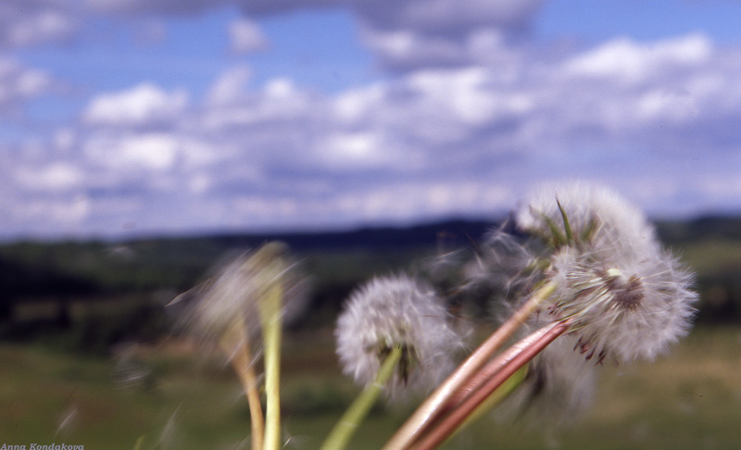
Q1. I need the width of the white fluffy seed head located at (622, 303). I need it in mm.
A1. 39 mm.

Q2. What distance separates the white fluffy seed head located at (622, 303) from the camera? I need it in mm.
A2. 264 mm.

